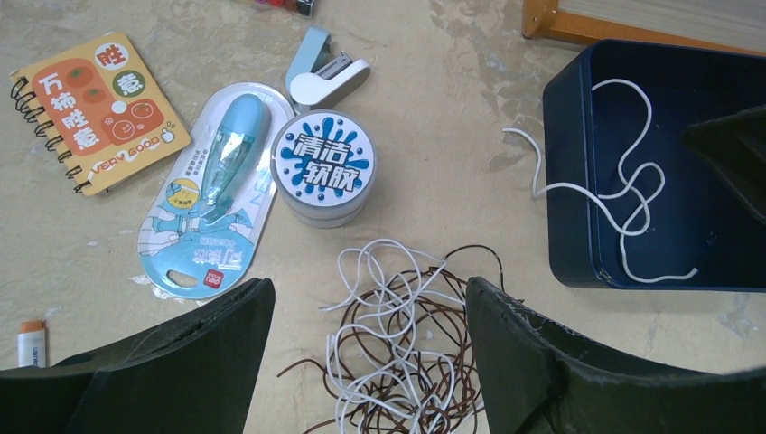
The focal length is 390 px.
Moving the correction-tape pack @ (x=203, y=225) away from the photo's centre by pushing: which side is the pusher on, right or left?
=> Right
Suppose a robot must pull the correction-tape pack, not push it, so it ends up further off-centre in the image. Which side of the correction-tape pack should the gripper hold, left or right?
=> Left
